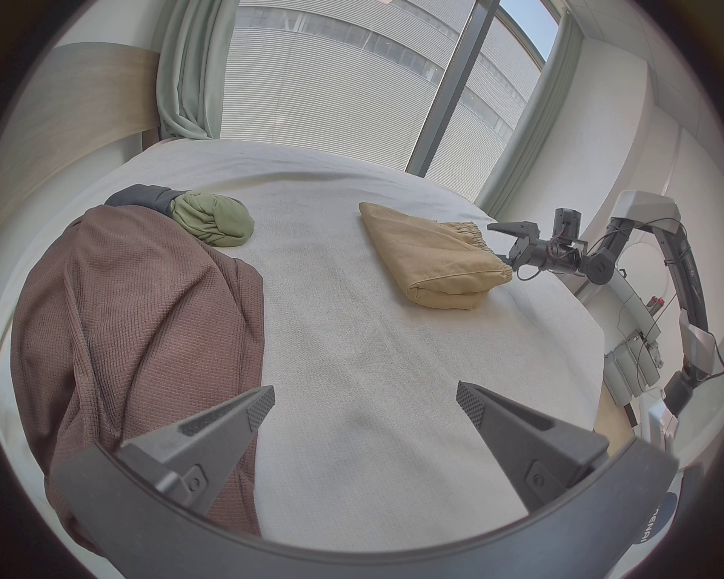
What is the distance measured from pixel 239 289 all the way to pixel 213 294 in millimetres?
29

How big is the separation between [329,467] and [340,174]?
0.666 m

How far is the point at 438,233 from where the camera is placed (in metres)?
0.308

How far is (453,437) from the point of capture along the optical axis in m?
0.144

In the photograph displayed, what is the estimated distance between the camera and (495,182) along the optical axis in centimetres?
135.9

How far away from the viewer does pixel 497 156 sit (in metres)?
1.281

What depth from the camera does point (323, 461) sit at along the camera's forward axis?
110 millimetres

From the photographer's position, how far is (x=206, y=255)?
0.168 m

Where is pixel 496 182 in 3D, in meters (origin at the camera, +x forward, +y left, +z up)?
(1.354, -1.167, 0.925)

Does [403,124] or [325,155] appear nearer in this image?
[325,155]

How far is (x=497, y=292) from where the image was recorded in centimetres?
36.5

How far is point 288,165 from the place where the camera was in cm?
52.7

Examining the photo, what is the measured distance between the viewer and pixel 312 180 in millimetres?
472

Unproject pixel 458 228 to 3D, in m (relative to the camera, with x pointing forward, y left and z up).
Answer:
(0.371, -0.202, 0.126)

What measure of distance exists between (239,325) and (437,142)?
1.581 meters

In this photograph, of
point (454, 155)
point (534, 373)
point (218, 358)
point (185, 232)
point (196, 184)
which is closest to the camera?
point (218, 358)

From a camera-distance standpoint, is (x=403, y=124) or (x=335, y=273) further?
(x=403, y=124)

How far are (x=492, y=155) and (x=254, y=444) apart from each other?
2.076 m

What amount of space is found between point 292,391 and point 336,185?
1.692ft

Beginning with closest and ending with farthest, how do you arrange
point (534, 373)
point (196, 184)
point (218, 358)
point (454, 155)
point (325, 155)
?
1. point (218, 358)
2. point (534, 373)
3. point (196, 184)
4. point (325, 155)
5. point (454, 155)

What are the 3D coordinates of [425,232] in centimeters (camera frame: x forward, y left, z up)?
(30.3, -10.3, 9.4)

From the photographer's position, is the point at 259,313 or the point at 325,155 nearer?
the point at 259,313

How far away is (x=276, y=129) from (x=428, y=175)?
1.081m
